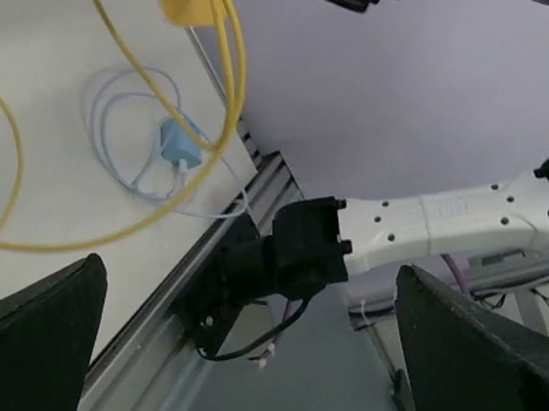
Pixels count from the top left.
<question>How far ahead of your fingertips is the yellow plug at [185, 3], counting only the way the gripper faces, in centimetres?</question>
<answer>Ignoring sideways offset, the yellow plug at [185, 3] is ahead of the fingertips along the gripper's pointing direction by 11.5 cm.</answer>
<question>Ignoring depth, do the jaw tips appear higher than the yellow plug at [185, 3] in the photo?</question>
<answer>No.</answer>
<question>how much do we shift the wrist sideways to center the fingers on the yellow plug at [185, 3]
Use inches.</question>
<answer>With respect to the gripper tips, the lateral displacement of the yellow plug at [185, 3] is 1.1 in left.</answer>
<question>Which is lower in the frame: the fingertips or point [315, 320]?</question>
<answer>In the frame, point [315, 320] appears lower than the fingertips.</answer>
